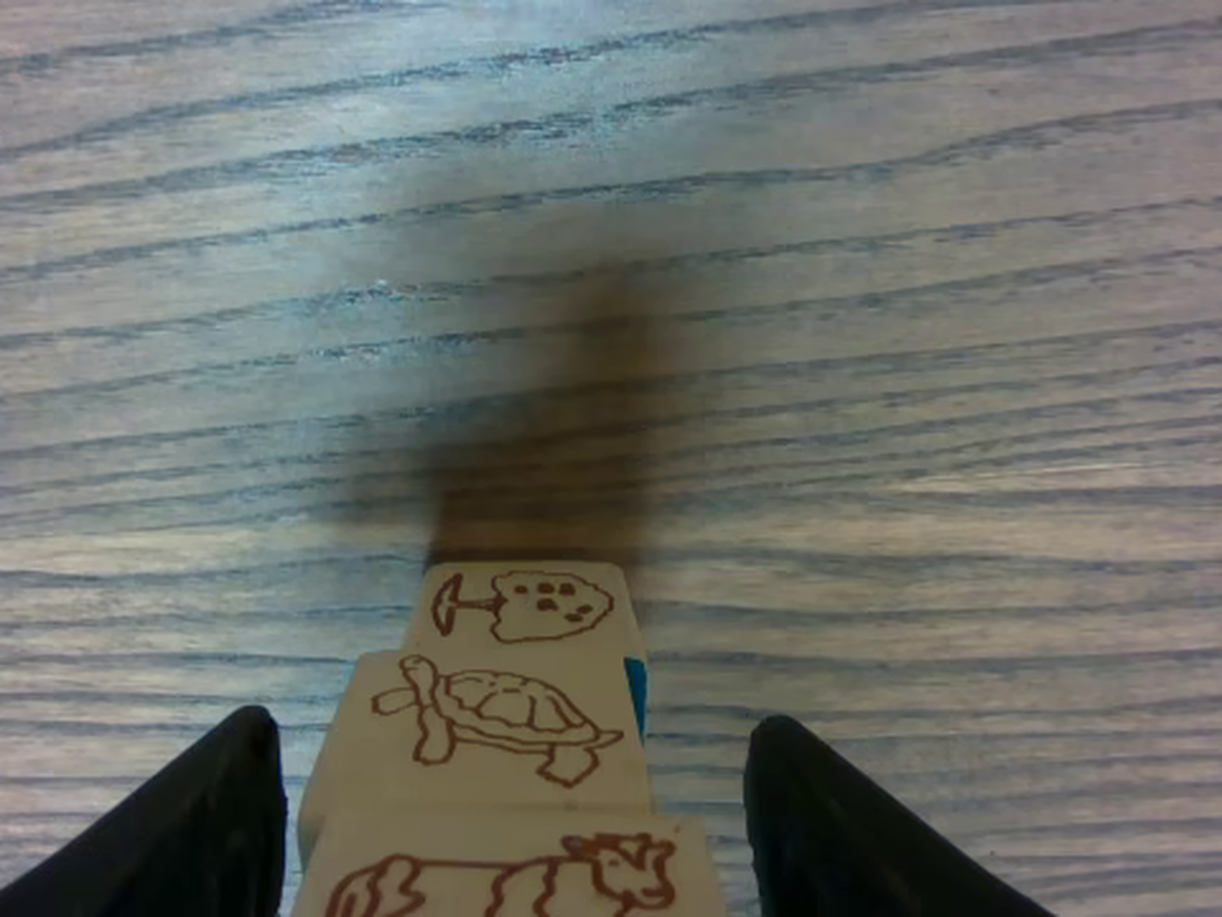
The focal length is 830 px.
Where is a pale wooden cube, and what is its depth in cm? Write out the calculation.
Position in the image: (408, 862)
Opposite edges: (311, 862), (711, 862)
Apparent size = 711 - 311 = 400 px
Physical size ≈ 3.1 cm
Depth = focal length × physical size / apparent size = 830 × 3.1 / 400 = 6.4 cm
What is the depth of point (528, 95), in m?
0.11
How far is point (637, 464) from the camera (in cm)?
12.3
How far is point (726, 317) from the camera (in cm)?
11.8
